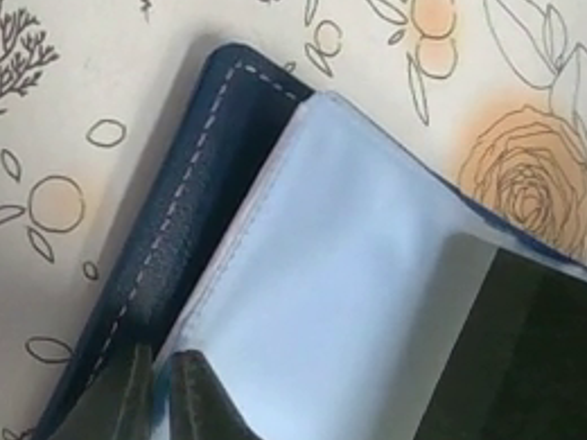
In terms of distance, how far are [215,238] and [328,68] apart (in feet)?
0.123

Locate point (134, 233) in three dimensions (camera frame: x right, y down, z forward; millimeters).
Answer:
(-26, 2, 154)

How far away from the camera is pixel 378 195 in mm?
172

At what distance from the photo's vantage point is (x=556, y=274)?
18.1 centimetres

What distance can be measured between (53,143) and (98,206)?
0.48 inches

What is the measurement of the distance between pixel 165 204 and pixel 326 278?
31 mm

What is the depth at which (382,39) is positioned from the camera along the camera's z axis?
179mm

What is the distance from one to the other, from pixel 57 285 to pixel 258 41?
0.175ft

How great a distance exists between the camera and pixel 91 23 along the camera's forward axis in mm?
149

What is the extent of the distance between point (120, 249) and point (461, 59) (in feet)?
0.255

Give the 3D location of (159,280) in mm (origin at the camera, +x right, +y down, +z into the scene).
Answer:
(-22, 10, 156)

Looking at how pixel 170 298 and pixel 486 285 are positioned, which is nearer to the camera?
pixel 170 298

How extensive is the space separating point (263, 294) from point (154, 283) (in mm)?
18

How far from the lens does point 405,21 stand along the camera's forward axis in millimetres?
182

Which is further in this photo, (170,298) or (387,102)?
(387,102)

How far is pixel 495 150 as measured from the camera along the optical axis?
7.70 inches

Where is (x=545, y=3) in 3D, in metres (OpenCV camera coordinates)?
(0.049, -0.043, 0.201)

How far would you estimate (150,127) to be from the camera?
15.5 cm

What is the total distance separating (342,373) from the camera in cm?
17.1

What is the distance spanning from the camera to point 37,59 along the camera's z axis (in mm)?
144
